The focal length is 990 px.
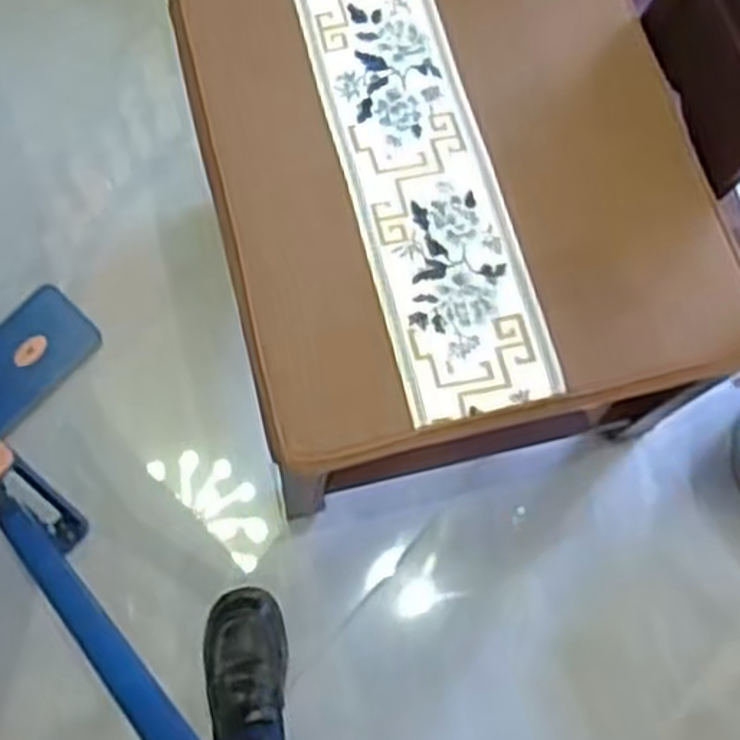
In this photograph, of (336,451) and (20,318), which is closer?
(336,451)

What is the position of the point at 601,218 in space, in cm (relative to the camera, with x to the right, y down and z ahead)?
(17.7, -11.9, 77.9)

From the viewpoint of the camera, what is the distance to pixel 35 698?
1106mm

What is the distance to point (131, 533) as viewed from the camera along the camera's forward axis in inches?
44.58

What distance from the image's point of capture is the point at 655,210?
78.5cm

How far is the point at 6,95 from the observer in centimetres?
130.1

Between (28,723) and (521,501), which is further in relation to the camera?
(521,501)

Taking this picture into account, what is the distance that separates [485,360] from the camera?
747mm

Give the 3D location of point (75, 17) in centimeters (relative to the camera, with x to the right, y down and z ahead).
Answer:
(-41.7, -50.1, 132.7)

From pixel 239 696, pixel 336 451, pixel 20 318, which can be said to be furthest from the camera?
pixel 20 318

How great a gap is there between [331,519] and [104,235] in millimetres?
462

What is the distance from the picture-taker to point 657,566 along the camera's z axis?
48.05 inches

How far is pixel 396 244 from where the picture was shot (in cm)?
76.9

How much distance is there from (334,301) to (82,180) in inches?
25.78

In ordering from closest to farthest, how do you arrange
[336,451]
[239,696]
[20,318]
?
[336,451] → [239,696] → [20,318]

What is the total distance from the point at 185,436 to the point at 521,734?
50.6 centimetres

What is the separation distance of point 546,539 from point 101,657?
1.995ft

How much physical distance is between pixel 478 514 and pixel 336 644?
0.23m

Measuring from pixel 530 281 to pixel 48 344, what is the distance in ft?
2.20

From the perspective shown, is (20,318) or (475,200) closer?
(475,200)

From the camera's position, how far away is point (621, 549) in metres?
1.22

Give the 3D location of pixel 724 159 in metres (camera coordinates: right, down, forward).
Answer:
(0.275, -0.166, 0.794)

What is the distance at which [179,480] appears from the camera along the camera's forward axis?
45.90 inches
